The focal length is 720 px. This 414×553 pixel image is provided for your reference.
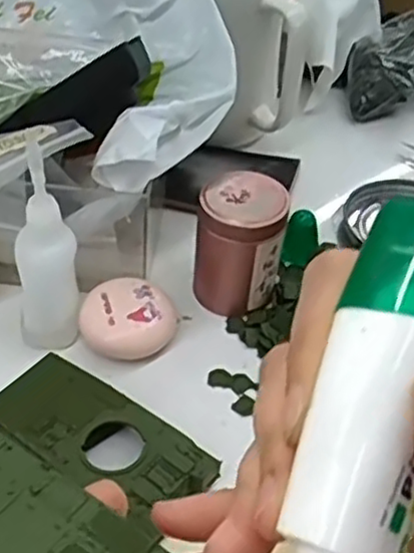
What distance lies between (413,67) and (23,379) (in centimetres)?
35.6

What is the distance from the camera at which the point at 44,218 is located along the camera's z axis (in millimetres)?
331

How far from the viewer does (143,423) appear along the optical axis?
1.039 ft

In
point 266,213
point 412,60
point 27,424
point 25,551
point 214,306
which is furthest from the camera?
point 412,60

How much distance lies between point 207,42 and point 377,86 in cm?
17.7

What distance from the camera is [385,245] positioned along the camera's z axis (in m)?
0.157

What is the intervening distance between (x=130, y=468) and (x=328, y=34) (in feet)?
1.138

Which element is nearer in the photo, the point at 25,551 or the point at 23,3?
the point at 25,551

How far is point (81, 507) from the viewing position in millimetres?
173

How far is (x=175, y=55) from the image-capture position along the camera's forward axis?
399mm

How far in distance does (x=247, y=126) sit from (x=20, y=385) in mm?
246

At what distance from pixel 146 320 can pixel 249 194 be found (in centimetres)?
8.1

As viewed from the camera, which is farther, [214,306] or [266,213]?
[214,306]

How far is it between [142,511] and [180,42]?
0.253m

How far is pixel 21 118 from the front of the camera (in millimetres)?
349

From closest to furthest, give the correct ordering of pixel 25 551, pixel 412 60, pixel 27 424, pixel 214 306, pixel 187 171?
pixel 25 551 → pixel 27 424 → pixel 214 306 → pixel 187 171 → pixel 412 60

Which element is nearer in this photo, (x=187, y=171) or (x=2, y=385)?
(x=2, y=385)

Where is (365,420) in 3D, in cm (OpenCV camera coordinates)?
(3.0, 2.7, 13.7)

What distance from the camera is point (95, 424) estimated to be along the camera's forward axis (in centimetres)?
31.2

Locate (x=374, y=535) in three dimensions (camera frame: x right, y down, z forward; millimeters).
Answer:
(31, 48, 132)

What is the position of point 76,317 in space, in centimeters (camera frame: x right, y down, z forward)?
(-6.7, 2.1, 36.5)

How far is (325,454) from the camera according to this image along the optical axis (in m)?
0.139

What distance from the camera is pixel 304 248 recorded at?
424mm
